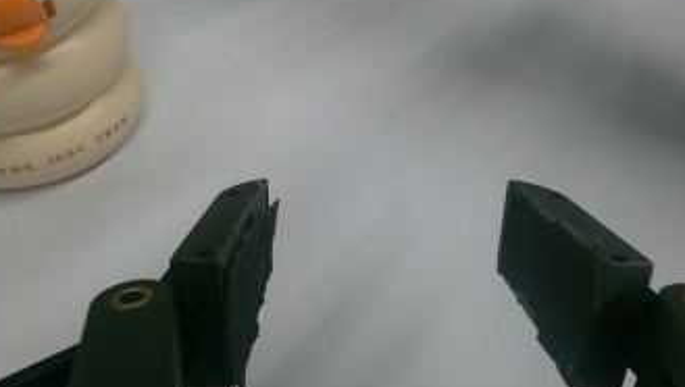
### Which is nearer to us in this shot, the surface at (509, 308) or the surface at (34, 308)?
The surface at (34, 308).

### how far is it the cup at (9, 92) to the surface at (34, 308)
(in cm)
Approximately 8.1cm.

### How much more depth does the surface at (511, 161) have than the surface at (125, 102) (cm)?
Approximately 5.0cm.

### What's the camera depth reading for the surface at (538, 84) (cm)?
Approximately 30.3cm.

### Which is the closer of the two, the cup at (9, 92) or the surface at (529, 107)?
The cup at (9, 92).

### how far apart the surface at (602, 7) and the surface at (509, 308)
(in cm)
Approximately 31.5cm.

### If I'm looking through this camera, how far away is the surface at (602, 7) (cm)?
Approximately 38.1cm.

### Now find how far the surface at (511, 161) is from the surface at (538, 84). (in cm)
Approximately 8.1cm.

